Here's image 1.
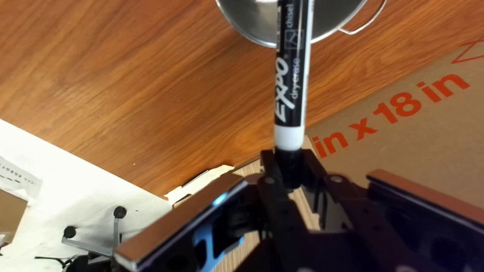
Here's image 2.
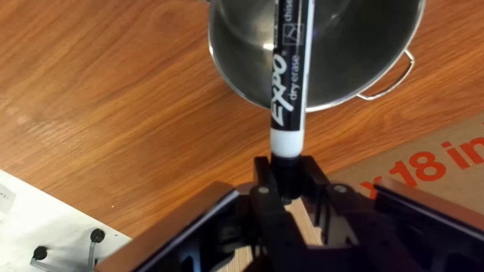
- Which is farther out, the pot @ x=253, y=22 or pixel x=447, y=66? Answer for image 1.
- Pixel x=447, y=66
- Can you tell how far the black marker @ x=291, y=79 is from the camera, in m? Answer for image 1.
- 0.134 meters
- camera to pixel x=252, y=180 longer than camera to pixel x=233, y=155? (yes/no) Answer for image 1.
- No
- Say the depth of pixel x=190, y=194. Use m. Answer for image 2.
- 0.316 meters
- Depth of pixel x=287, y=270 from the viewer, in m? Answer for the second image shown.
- 0.079 meters
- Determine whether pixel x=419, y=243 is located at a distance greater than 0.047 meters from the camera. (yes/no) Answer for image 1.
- Yes
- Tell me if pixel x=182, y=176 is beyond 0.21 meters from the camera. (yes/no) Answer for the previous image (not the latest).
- Yes
